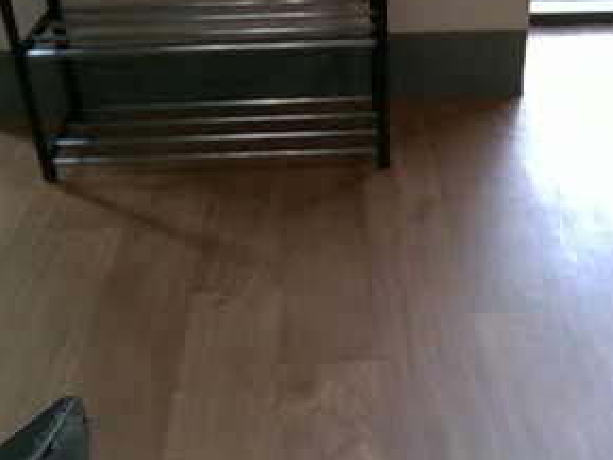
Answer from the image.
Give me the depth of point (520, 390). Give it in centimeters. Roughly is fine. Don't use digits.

Eighty-one centimetres

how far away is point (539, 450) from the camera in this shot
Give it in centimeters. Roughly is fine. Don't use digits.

Seventy-five centimetres

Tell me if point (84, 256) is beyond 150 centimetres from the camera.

No

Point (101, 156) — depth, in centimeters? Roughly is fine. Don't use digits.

One hundred twenty-seven centimetres

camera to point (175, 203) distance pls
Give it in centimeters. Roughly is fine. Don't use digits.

One hundred fifteen centimetres

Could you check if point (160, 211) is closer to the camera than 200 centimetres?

Yes

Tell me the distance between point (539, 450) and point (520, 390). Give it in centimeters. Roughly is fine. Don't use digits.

Eight centimetres

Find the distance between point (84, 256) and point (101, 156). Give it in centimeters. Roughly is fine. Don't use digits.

Twenty-six centimetres

